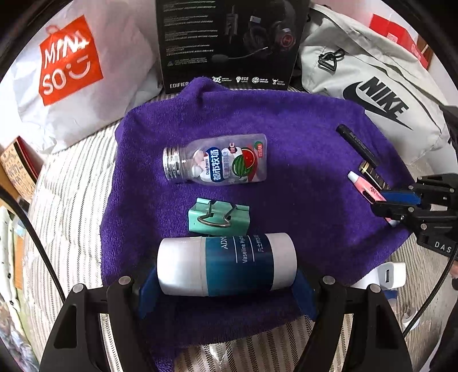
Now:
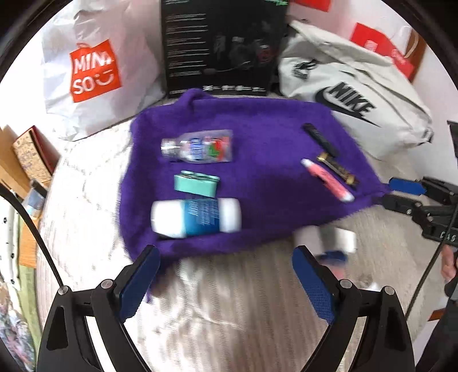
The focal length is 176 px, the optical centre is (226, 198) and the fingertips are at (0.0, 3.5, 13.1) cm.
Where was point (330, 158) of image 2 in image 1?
[371, 169]
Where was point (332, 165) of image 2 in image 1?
[374, 178]
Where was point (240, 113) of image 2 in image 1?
[262, 110]
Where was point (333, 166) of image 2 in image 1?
[375, 178]
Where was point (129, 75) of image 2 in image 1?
[113, 66]
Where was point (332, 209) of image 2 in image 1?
[386, 239]
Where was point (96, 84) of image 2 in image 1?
[68, 78]
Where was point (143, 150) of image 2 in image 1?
[134, 166]
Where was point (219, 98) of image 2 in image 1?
[235, 91]
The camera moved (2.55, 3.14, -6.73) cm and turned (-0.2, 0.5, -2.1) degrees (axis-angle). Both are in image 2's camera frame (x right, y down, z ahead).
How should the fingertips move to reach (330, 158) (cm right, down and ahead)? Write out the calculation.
Same point in image 1: (371, 169)
Lens distortion: too large to triangulate
Estimated depth ~ 23.2 cm
Right of the camera ~ 16.1 cm
Down from the camera ~ -6.1 cm
Offset = (right, down, depth) - fingertips = (16.1, -6.1, 23.2) - (0.0, 3.5, 13.1) = (16.1, -9.6, 10.1) cm
Between the fingers? no
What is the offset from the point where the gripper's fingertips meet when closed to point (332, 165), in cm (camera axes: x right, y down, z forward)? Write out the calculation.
Same point in image 1: (374, 178)
Lens distortion: too large to triangulate
Estimated depth ~ 22.6 cm
Right of the camera ~ 15.9 cm
Down from the camera ~ -4.9 cm
Offset = (right, down, depth) - fingertips = (15.9, -4.9, 22.6) - (0.0, 3.5, 13.1) = (15.9, -8.4, 9.5) cm
Between the fingers? no
